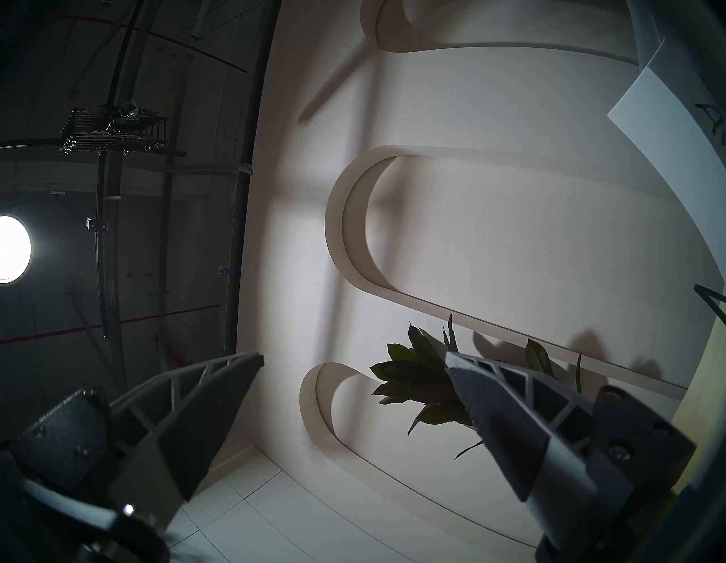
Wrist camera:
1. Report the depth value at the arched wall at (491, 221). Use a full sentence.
The camera sees the arched wall at (491, 221) at a depth of 133.5 cm.
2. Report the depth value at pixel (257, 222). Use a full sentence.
The camera sees pixel (257, 222) at a depth of 203.4 cm.
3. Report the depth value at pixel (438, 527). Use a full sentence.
The camera sees pixel (438, 527) at a depth of 144.5 cm.
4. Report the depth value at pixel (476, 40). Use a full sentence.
The camera sees pixel (476, 40) at a depth of 124.1 cm.
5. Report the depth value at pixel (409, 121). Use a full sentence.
The camera sees pixel (409, 121) at a depth of 132.4 cm.
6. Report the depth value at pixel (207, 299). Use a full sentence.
The camera sees pixel (207, 299) at a depth of 389.2 cm.
